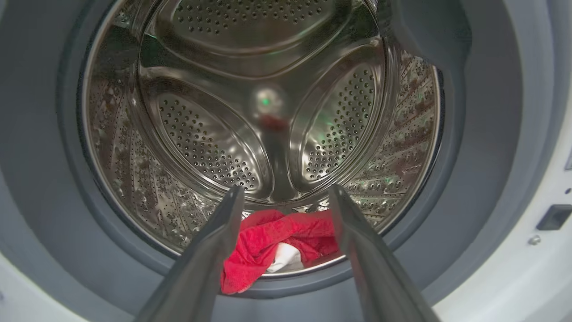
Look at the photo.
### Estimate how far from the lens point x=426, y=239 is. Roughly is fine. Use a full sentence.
From where the picture was taken, point x=426, y=239 is about 0.16 meters away.

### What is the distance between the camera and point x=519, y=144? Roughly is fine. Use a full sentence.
In camera coordinates, point x=519, y=144 has a depth of 0.10 meters.

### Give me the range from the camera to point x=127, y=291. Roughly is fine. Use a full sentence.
The picture puts point x=127, y=291 at a depth of 0.18 meters.

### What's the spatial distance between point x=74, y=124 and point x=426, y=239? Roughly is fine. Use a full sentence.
The vector from point x=74, y=124 to point x=426, y=239 has a length of 0.29 meters.

